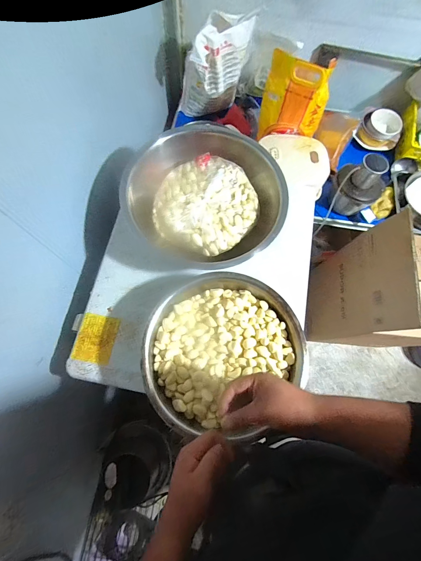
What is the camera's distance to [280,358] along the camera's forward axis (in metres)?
0.57

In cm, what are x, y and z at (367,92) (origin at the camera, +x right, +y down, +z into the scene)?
(71.9, -86.2, 127.5)

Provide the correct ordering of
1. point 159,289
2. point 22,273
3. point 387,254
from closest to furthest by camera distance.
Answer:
1. point 22,273
2. point 159,289
3. point 387,254

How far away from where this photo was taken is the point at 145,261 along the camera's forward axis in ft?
2.25

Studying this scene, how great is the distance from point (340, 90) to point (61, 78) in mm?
1233

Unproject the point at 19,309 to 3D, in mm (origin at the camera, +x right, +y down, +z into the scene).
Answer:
(-387, 58, 561)

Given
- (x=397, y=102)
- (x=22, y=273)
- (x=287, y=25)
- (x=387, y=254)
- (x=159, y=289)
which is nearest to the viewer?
(x=22, y=273)

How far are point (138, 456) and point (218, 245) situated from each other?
2.551ft

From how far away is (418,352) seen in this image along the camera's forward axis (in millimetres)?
1443

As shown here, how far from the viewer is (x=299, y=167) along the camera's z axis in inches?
36.89

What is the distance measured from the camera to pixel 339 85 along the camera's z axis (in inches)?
49.80

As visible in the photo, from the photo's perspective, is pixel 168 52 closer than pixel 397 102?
Yes

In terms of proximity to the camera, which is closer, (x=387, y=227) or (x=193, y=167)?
(x=193, y=167)

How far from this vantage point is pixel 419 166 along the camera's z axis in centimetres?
119.4

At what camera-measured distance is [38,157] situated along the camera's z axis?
1.897 ft

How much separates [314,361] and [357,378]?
0.761ft

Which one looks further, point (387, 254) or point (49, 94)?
point (387, 254)

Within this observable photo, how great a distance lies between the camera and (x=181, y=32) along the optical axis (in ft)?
3.69

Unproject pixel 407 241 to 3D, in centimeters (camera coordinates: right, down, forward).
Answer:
(60.2, -11.8, 84.8)

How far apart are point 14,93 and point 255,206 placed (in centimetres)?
53.8

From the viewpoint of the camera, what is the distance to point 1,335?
52.5 centimetres

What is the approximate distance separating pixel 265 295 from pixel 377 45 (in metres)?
1.19

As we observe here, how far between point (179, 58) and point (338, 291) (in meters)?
1.20
